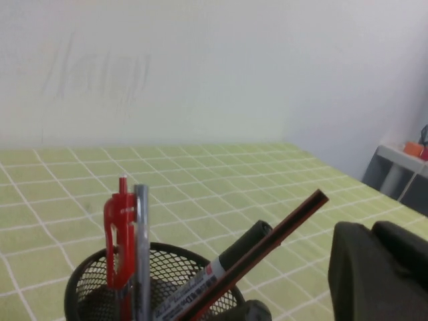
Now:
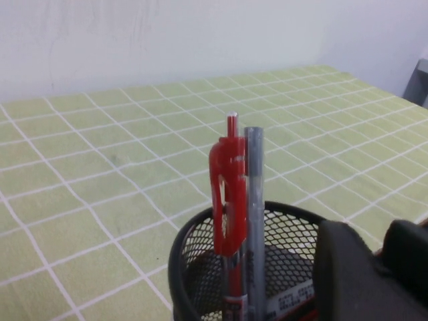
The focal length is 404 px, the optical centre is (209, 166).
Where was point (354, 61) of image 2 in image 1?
[316, 142]
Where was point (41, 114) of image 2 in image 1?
[29, 163]
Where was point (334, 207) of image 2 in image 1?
[274, 264]
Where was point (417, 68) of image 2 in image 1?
[376, 153]
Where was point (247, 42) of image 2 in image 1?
[219, 118]
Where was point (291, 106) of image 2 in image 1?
[252, 176]
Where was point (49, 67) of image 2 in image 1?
[41, 124]
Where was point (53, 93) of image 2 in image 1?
[42, 147]
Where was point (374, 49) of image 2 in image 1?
[335, 134]
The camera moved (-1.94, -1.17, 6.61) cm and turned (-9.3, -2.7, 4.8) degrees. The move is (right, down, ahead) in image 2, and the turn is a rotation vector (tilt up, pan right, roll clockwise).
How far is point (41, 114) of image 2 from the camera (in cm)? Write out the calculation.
Match in image 1: (29, 163)
Lens distortion: small
Without the rotation = (29, 163) rotated by (9.3, 2.7, -4.8) degrees = (47, 112)
Disparity in x = 47 - 41 = 6 px, too small to triangulate
Depth by eye ≈ 44.1 cm
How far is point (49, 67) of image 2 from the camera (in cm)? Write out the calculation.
Match in image 1: (41, 124)
Lens distortion: small
Without the rotation = (41, 124) rotated by (9.3, 2.7, -4.8) degrees = (53, 71)
Disparity in x = 53 - 49 = 4 px, too small to triangulate
Depth by eye ≈ 47.1 cm
